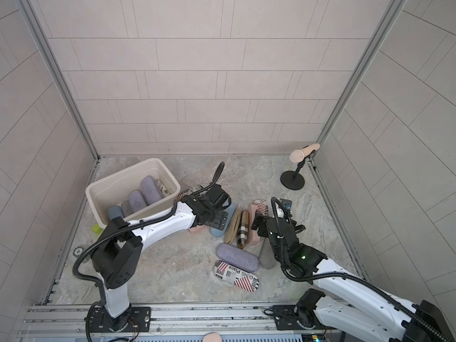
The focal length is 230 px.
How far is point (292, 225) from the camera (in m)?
0.598
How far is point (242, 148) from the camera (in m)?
1.248
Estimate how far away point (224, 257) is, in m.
0.852
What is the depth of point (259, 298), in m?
0.789
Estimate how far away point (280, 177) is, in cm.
113.4
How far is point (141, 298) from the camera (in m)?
0.784
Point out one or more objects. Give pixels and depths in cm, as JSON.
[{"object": "dark grey oval case", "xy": [126, 208], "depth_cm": 97.5}, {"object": "lilac case", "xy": [137, 202], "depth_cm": 94.5}, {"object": "cream patterned glasses case", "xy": [163, 191], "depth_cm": 99.2}, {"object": "flag newspaper case front", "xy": [246, 281], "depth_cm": 79.2}, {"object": "pink microphone on black stand", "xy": [294, 180], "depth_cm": 110.2}]
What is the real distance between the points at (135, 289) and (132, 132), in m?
0.715
